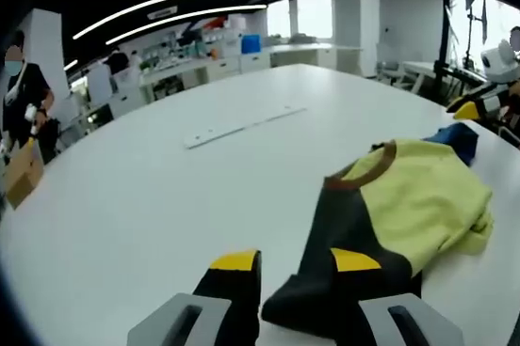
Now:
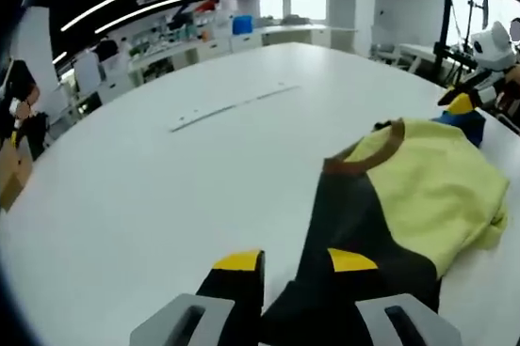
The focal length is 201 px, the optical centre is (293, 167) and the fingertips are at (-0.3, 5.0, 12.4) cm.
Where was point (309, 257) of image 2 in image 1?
[310, 256]
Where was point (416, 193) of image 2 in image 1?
[402, 204]
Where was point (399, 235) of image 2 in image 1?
[385, 239]
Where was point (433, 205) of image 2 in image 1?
[415, 215]
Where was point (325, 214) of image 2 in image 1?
[323, 223]
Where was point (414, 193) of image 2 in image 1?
[400, 204]
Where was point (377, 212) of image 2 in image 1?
[366, 221]
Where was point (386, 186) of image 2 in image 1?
[375, 200]
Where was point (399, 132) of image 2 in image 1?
[391, 152]
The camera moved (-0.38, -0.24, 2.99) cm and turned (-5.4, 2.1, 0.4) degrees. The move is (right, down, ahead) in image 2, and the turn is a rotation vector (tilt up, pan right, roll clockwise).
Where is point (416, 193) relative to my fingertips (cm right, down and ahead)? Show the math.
Same point in image 1: (402, 204)
Lens distortion: too large to triangulate
Estimated depth ≈ 15.7 cm
Right of the camera ≈ 11.2 cm
Down from the camera ≈ 2.4 cm
From the fingertips = (right, down, depth) − fingertips = (11.2, 2.4, 15.7) − (-0.3, 5.0, 12.4) = (11.5, -2.6, 3.3) cm
Would closing now pinch that exact spot? no
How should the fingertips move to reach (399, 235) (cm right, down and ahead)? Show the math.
Same point in image 1: (385, 239)
Lens distortion: too large to triangulate
Estimated depth ≈ 13.4 cm
Right of the camera ≈ 8.3 cm
Down from the camera ≈ 5.3 cm
From the fingertips = (right, down, depth) − fingertips = (8.3, 5.3, 13.4) − (-0.3, 5.0, 12.4) = (8.6, 0.3, 1.0) cm
Would closing now pinch that exact spot? no
